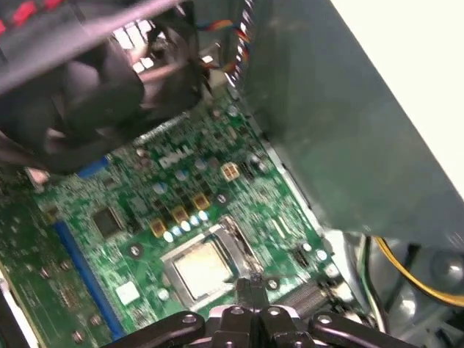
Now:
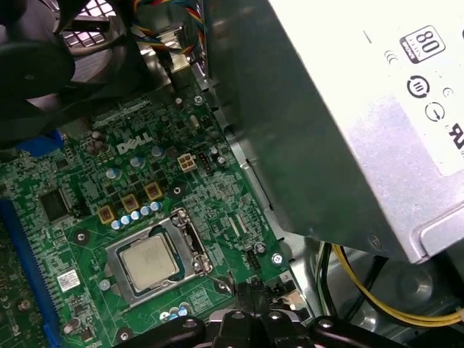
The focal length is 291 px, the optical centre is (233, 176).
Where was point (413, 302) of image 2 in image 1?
[447, 284]
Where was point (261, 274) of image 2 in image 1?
[308, 271]
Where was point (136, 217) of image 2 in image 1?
[187, 227]
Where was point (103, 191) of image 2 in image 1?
[151, 206]
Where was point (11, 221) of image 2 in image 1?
[69, 241]
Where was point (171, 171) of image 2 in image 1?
[214, 181]
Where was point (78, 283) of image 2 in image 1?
[137, 294]
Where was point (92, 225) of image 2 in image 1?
[145, 238]
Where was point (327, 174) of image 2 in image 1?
[402, 181]
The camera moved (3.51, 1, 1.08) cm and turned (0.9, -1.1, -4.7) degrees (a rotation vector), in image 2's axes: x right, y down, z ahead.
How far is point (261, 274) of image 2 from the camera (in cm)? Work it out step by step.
Same point in image 1: (308, 271)
Lens distortion: small
With the camera's turn undone = (308, 271) rotated by (-0.9, 1.1, 4.7) degrees = (306, 283)
Shift in x = 306 - 261 = 45 px
Pixels from centre = 306 - 233 = 73 px
Depth = (focal length · move right - pixels from centre · move ahead) / shift = (291 · 3.51 - 73 · 1.08) / 45 = (1021.41 - 78.84) / 45 = 942.57 / 45 = 20.9 cm
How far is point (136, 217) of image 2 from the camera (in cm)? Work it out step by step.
Same point in image 1: (187, 227)
Lens distortion: small
With the camera's turn undone = (187, 227) rotated by (-0.9, 1.1, 4.7) degrees = (188, 228)
Shift in x = 188 - 136 = 52 px
Pixels from centre = 188 - 233 = -45 px
Depth = (focal length · move right - pixels from centre · move ahead) / shift = (291 · 3.51 - (-45) · 1.08) / 52 = (1021.41 - (-48.6)) / 52 = 1070.01 / 52 = 20.6 cm
